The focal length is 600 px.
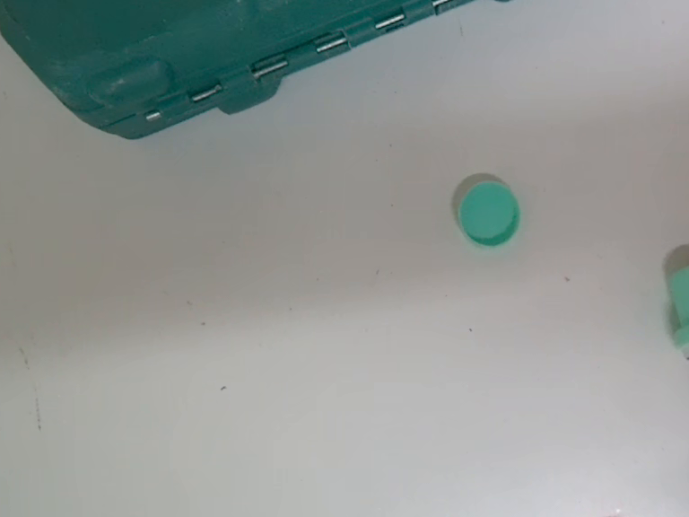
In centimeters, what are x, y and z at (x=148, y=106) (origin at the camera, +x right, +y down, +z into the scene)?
(-6.6, -5.0, 24.1)

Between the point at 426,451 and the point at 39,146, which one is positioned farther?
the point at 39,146

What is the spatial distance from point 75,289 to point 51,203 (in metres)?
0.034

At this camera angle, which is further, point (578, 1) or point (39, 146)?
point (39, 146)

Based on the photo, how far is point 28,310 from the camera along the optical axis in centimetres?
27.2

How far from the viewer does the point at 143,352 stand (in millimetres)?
264

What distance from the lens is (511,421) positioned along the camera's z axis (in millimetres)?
241

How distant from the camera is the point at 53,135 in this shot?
0.280 metres

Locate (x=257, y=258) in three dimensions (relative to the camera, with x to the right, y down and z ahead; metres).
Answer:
(-0.032, 0.001, 0.263)

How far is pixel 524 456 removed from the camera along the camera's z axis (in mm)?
238

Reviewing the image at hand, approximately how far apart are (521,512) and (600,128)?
15.9 cm

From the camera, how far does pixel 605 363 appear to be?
0.783 feet

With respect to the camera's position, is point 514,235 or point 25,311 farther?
point 25,311

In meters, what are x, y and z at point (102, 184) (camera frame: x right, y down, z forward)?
(-0.092, -0.027, 0.275)

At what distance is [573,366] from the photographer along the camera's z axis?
24.0cm

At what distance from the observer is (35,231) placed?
276 mm

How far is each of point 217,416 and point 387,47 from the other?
0.161 meters

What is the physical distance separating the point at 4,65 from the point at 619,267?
0.266 m

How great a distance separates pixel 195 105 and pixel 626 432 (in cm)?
21.2

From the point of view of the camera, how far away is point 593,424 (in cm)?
23.6

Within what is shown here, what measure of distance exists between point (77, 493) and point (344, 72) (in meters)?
0.190
